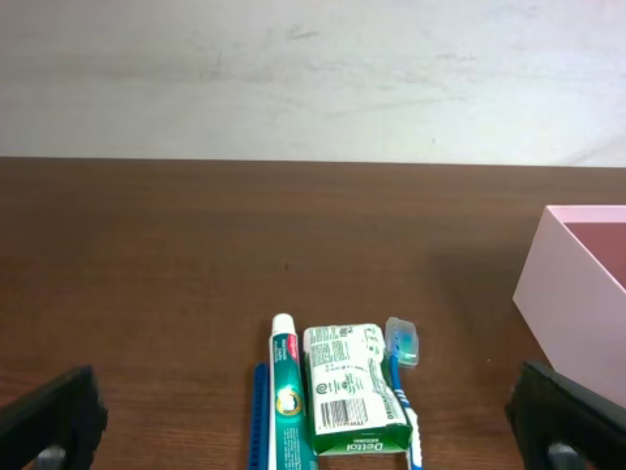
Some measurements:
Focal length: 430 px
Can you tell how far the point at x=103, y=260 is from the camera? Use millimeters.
415
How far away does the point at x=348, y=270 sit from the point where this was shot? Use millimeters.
406
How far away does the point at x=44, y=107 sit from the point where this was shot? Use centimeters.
59.3
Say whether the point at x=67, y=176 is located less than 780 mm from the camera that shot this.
yes
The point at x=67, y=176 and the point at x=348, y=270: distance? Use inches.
16.7
